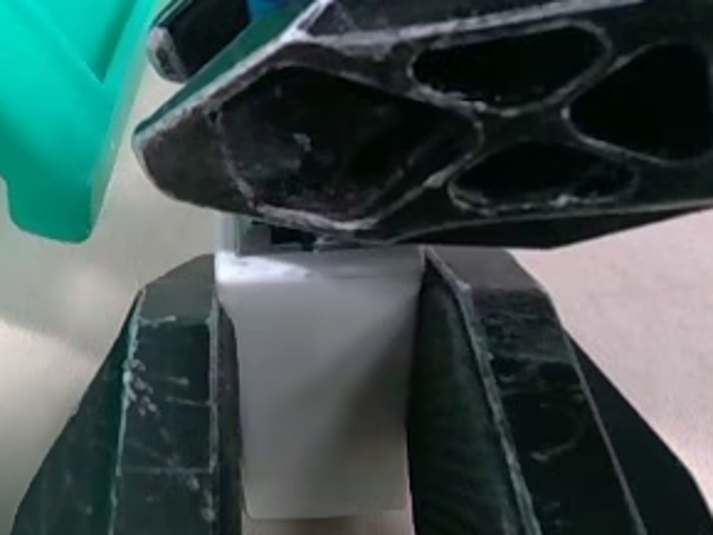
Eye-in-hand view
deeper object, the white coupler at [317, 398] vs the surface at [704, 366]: surface at [704, 366]
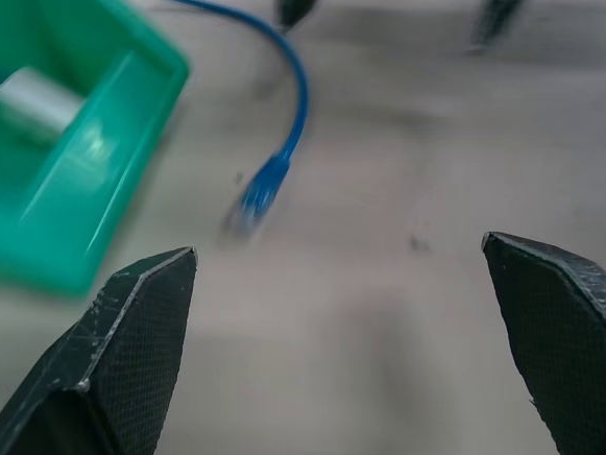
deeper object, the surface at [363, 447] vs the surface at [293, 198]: surface at [293, 198]
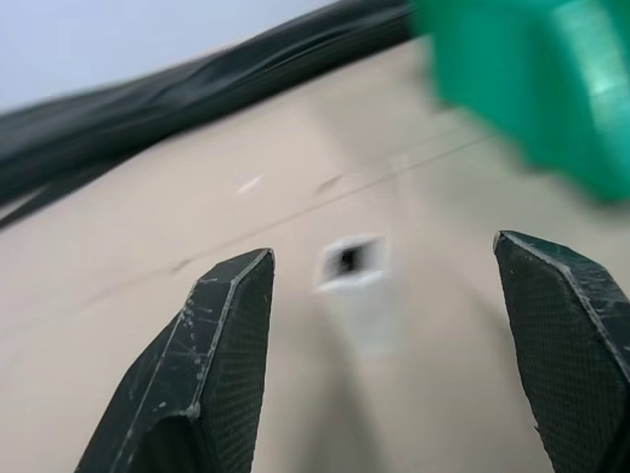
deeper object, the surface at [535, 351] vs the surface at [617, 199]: surface at [617, 199]
